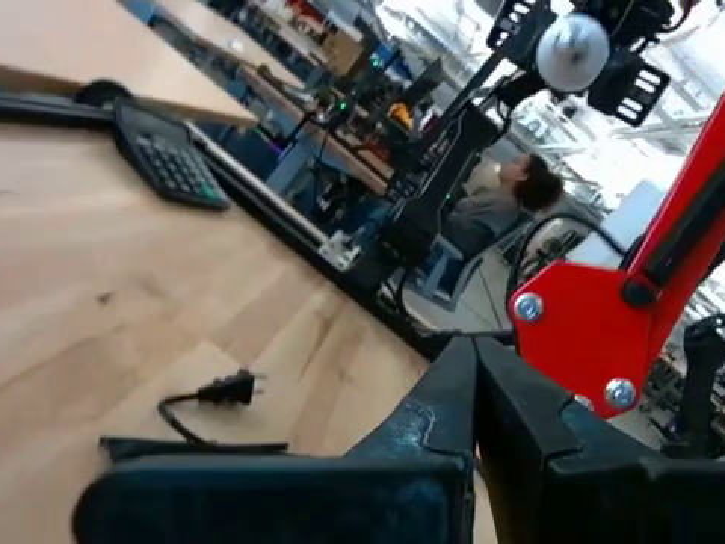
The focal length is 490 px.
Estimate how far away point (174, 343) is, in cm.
39.3
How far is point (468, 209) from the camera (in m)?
2.42
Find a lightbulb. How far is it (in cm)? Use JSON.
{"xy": [589, 50], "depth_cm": 41.1}
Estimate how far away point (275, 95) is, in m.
2.17
